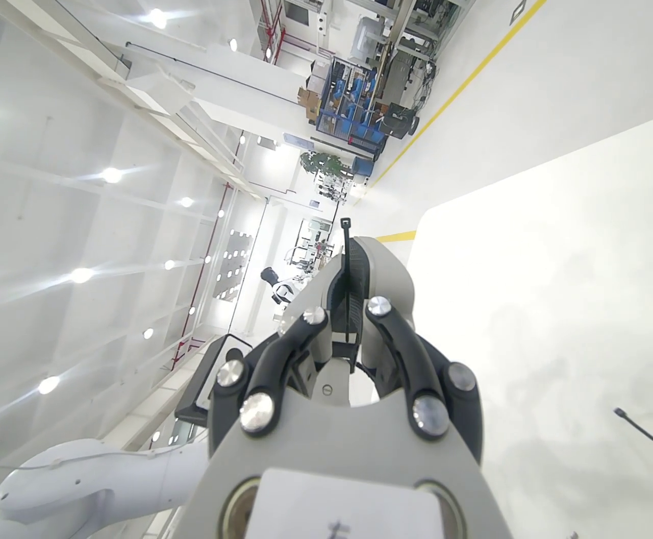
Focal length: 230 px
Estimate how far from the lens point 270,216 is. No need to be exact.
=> Around 714 centimeters
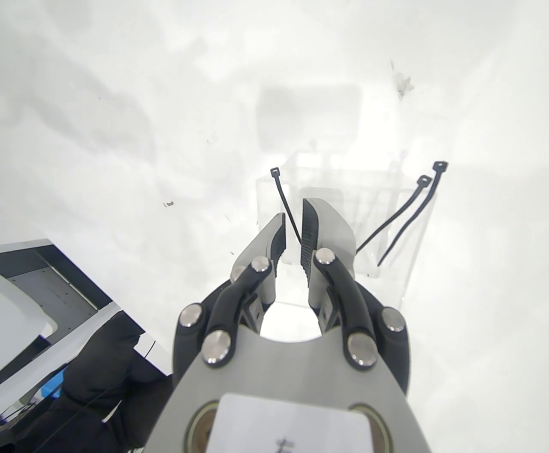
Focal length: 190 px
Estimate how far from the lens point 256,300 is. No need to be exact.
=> Around 8 centimeters
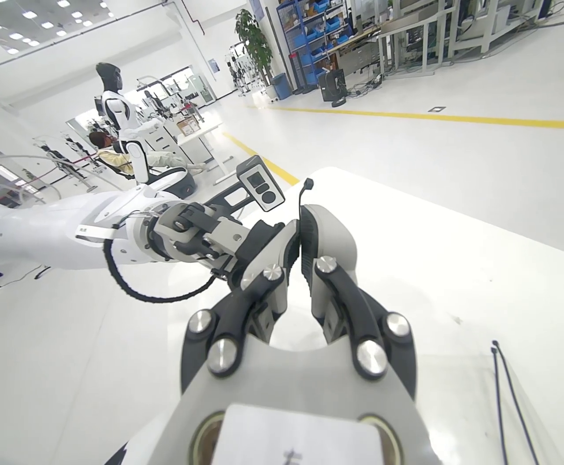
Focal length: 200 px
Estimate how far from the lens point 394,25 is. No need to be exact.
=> Around 287 centimeters
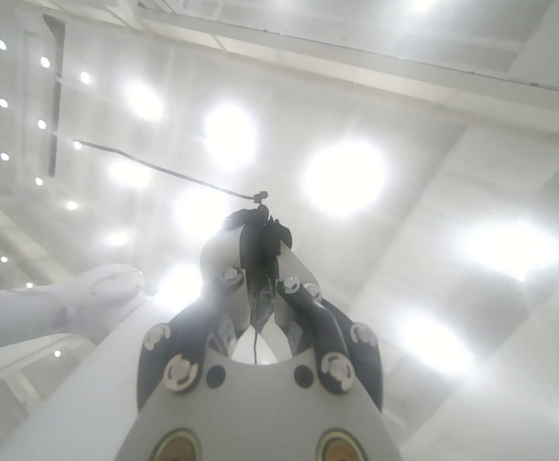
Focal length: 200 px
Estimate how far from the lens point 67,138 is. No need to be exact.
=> Around 318 centimeters
